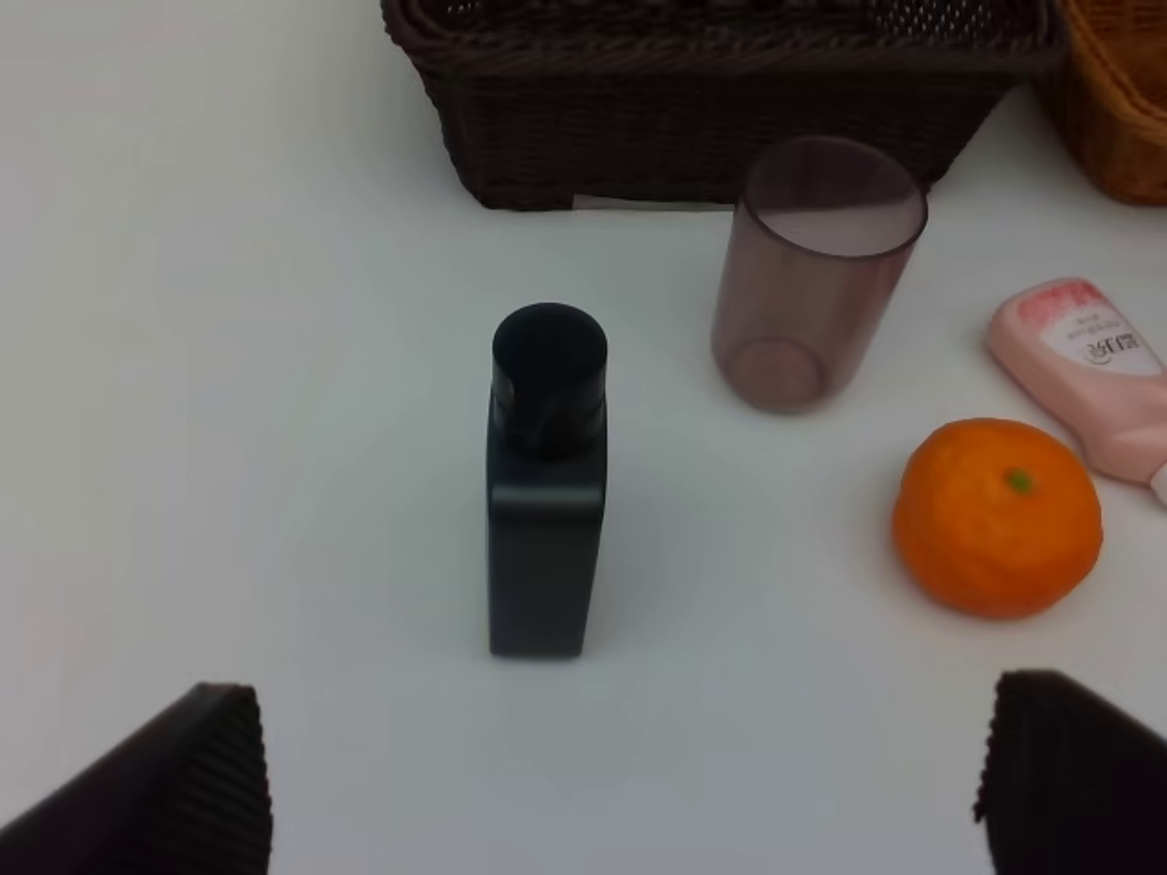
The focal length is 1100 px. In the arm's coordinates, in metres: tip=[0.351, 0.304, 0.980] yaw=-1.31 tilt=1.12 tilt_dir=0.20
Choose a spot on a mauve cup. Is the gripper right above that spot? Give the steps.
Mauve cup: at (812, 274)
Spot straight below the gripper: below the picture
Error right in the picture: about 0.091 m
Error up in the picture: about 0.240 m
Picture right, in the arm's axes = (cos(yaw), sin(yaw)) = (cos(-1.31), sin(-1.31)) = (0.258, -0.966)
Picture up, in the arm's axes = (-sin(yaw), cos(yaw)) = (0.966, 0.258)
Move = error right * picture right + error up * picture up = 0.091 * (0.258, -0.966) + 0.240 * (0.966, 0.258) = (0.255, -0.026) m
New position = tip + move = (0.351, 0.304) + (0.255, -0.026) = (0.606, 0.278) m
Length of the move = sqrt(0.255^2 + (-0.026)^2) = 0.256 m
Lined up (within 0.02 m)? 0.256 >= 0.02, so no
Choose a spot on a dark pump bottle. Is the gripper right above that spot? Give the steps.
Dark pump bottle: at (547, 493)
Spot straight below the gripper: below the picture
Error right in the picture: about -0.001 m
Error up in the picture: about 0.125 m
Picture right, in the arm's axes = (cos(yaw), sin(yaw)) = (cos(-1.31), sin(-1.31)) = (0.258, -0.966)
Picture up, in the arm's axes = (-sin(yaw), cos(yaw)) = (0.966, 0.258)
Move = error right * picture right + error up * picture up = -0.001 * (0.258, -0.966) + 0.125 * (0.966, 0.258) = (0.120, 0.033) m
New position = tip + move = (0.351, 0.304) + (0.120, 0.033) = (0.471, 0.337) m
Length of the move = sqrt(0.120^2 + 0.033^2) = 0.124 m
Lined up (within 0.02 m)? 0.124 >= 0.02, so no
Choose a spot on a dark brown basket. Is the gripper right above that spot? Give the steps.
Dark brown basket: at (713, 92)
Spot straight below the gripper: below the picture
Error right in the picture: about 0.066 m
Error up in the picture: about 0.360 m
Picture right, in the arm's axes = (cos(yaw), sin(yaw)) = (cos(-1.31), sin(-1.31)) = (0.258, -0.966)
Picture up, in the arm's axes = (-sin(yaw), cos(yaw)) = (0.966, 0.258)
Move = error right * picture right + error up * picture up = 0.066 * (0.258, -0.966) + 0.360 * (0.966, 0.258) = (0.365, 0.029) m
New position = tip + move = (0.351, 0.304) + (0.365, 0.029) = (0.716, 0.333) m
Length of the move = sqrt(0.365^2 + 0.029^2) = 0.366 m
Lined up (within 0.02 m)? 0.366 >= 0.02, so no
